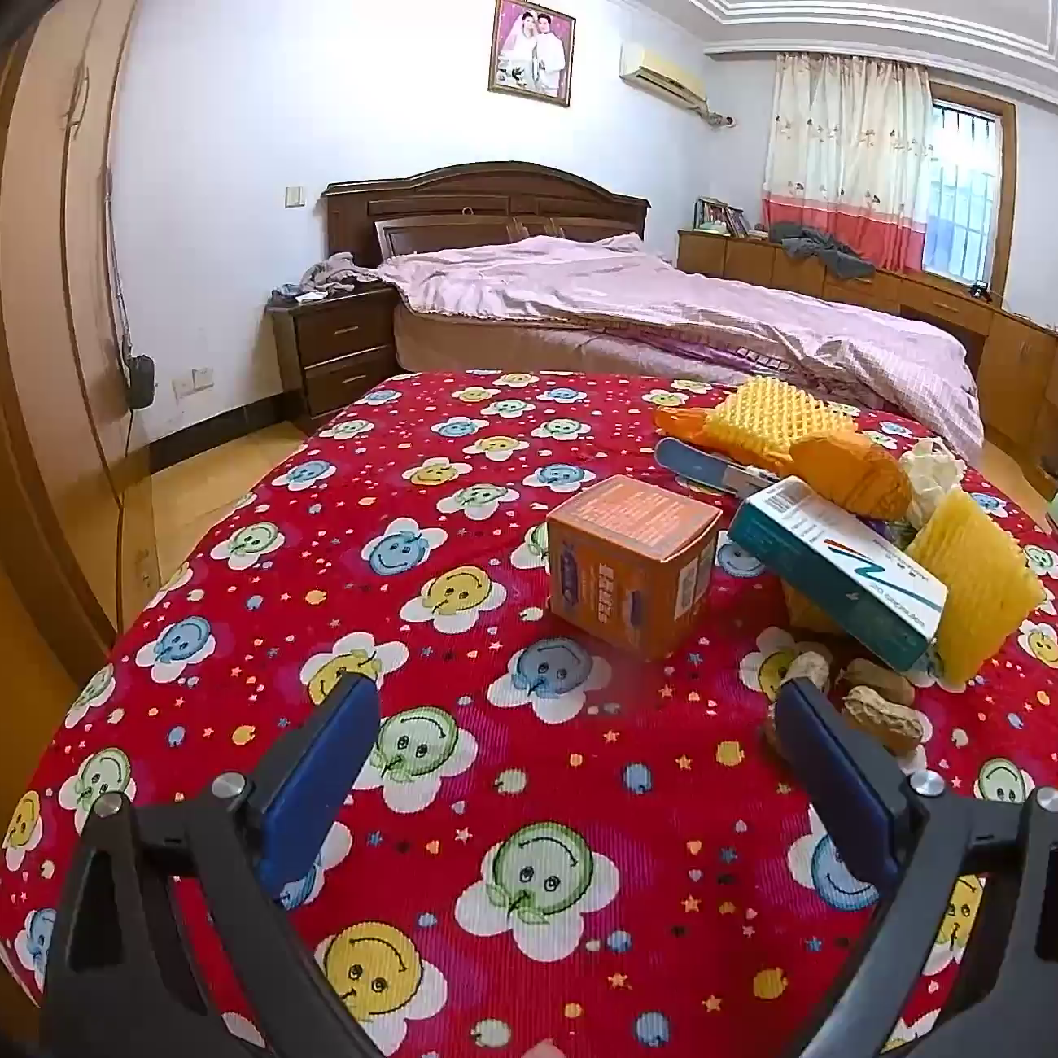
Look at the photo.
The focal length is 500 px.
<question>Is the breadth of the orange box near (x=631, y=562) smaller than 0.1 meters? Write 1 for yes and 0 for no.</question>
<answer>1</answer>
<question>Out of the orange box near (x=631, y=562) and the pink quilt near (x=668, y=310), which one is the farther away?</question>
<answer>The pink quilt</answer>
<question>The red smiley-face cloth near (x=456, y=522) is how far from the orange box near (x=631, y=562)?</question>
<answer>Approximately 0.114 meters</answer>
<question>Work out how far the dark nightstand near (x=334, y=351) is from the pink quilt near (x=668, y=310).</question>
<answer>Approximately 1.192 meters</answer>
